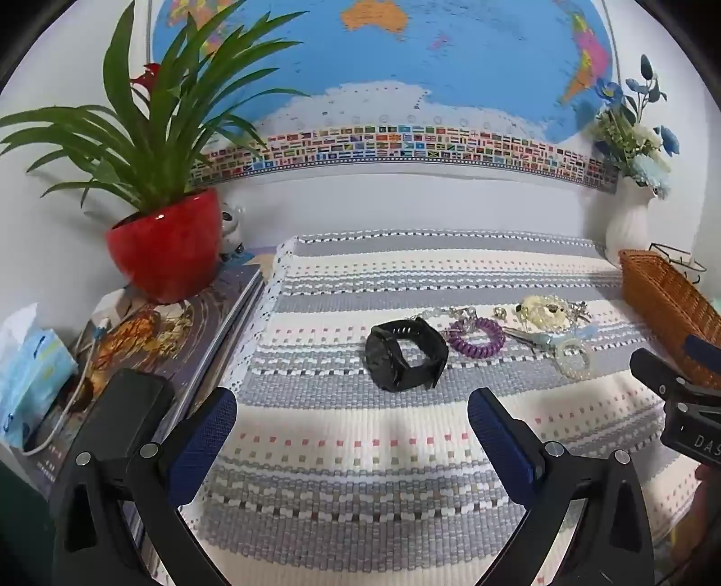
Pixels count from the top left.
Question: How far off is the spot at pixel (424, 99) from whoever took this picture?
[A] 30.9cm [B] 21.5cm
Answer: [A] 30.9cm

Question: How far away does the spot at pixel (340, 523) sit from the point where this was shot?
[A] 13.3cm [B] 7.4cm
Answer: [A] 13.3cm

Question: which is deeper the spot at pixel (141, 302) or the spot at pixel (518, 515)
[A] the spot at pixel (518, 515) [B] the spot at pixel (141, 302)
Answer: [B] the spot at pixel (141, 302)

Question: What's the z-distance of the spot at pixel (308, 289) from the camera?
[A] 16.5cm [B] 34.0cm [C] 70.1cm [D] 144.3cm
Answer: [B] 34.0cm

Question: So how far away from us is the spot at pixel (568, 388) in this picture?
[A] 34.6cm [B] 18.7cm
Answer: [B] 18.7cm

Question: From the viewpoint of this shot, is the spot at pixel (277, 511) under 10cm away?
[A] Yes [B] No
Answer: [B] No

